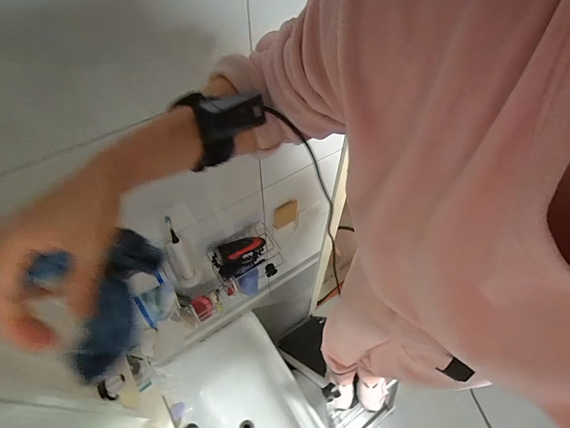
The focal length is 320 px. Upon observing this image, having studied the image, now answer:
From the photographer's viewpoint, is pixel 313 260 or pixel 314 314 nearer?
pixel 313 260

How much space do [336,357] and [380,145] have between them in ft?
3.098

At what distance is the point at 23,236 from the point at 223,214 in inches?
21.93

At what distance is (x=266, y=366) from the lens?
136.3cm

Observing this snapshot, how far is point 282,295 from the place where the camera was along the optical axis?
4.883 ft

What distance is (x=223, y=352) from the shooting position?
1306 millimetres

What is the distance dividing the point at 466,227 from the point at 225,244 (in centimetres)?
69.8

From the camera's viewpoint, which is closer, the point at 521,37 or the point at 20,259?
the point at 521,37

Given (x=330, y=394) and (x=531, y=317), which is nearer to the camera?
(x=531, y=317)

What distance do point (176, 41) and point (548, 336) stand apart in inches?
20.51

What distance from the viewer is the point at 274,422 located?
1.292m

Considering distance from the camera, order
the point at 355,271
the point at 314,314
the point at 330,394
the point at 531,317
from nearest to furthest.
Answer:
the point at 531,317 < the point at 355,271 < the point at 330,394 < the point at 314,314

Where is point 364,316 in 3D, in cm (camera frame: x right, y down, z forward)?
(16.1, 20.7, 64.0)

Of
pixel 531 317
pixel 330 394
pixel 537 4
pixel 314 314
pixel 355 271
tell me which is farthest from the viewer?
pixel 314 314

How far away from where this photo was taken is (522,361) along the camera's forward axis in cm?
22.6

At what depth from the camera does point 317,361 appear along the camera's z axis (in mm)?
1592

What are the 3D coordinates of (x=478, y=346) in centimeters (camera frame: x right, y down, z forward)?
(15.8, 10.8, 25.8)

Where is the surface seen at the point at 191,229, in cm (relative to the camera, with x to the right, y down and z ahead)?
(-22.0, 3.6, 74.7)

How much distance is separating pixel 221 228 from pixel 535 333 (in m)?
0.688

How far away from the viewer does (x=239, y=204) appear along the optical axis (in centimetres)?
79.0

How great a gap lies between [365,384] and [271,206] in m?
0.743

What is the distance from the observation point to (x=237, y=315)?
133.0 centimetres

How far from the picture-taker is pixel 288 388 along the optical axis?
4.252ft
